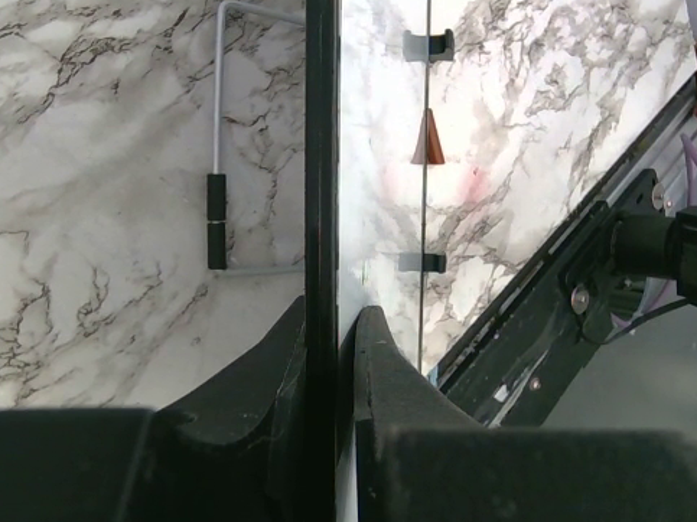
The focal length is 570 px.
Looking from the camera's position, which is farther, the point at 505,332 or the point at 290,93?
the point at 505,332

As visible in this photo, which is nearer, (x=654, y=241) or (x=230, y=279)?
(x=230, y=279)

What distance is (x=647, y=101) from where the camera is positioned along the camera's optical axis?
0.607 m

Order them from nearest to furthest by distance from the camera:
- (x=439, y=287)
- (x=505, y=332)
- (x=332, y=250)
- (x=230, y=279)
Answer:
(x=332, y=250)
(x=230, y=279)
(x=439, y=287)
(x=505, y=332)

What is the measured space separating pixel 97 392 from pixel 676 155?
66.9 centimetres

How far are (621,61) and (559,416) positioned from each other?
0.366 m

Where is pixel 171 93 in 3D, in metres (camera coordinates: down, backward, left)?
(-0.089, -0.299, 0.094)

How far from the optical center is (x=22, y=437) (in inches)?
1.34

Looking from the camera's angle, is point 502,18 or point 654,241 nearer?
point 502,18

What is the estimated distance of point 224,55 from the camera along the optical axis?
31.4cm

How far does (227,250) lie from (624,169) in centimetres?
45.9

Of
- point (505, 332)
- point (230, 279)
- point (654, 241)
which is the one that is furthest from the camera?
point (654, 241)

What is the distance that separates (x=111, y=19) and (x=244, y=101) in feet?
0.261

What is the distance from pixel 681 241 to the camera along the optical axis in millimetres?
510

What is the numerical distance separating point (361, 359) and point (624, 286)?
577 millimetres

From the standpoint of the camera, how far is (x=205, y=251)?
32.1 centimetres

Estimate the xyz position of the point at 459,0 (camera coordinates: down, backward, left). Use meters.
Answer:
(-0.196, -0.418, -0.084)

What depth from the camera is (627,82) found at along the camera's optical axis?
57.7 centimetres

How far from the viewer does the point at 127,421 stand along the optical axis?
3.8cm

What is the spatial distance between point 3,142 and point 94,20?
0.240 feet

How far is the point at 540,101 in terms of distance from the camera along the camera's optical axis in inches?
19.39

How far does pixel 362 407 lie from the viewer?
0.083m

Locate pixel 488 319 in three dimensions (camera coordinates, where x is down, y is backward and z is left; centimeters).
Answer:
(5.0, -48.4, -12.0)
